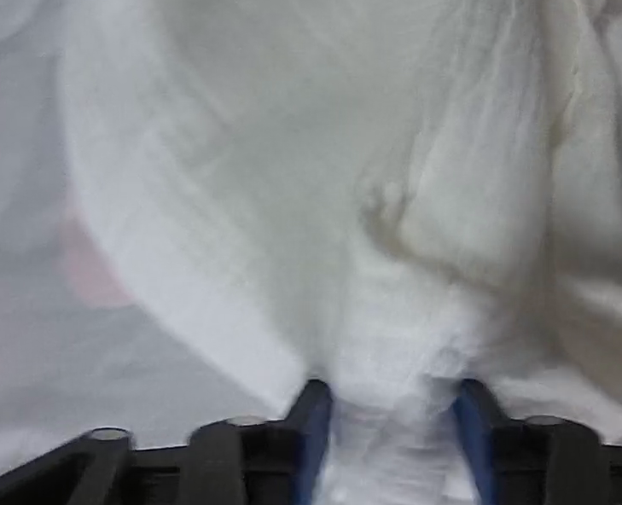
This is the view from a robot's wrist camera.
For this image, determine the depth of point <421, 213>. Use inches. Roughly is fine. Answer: By my estimate, point <421, 213> is 5 inches from the camera.
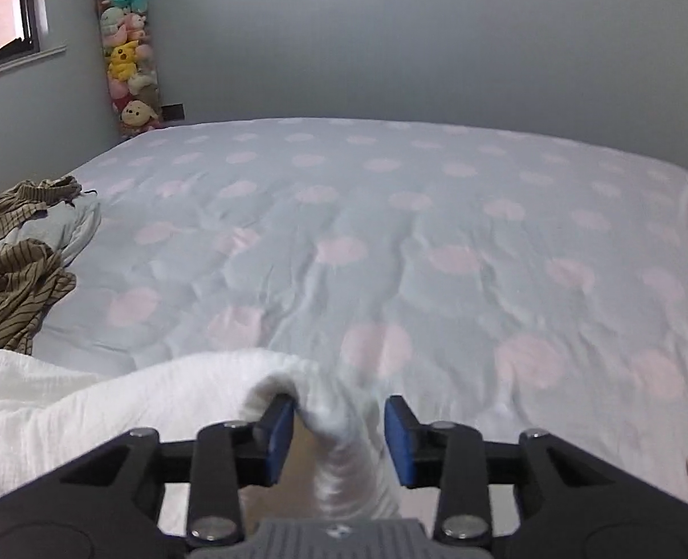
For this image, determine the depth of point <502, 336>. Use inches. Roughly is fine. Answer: By my estimate, point <502, 336> is 16 inches from the camera.
